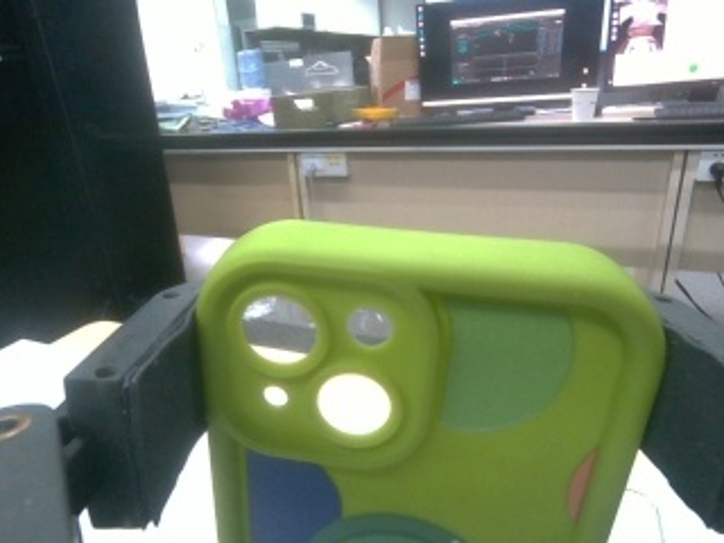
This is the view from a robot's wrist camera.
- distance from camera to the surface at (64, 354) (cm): 54.0
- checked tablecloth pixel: Not in view
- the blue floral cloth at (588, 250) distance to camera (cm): No blue floral cloth visible
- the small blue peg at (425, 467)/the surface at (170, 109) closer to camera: Not in view
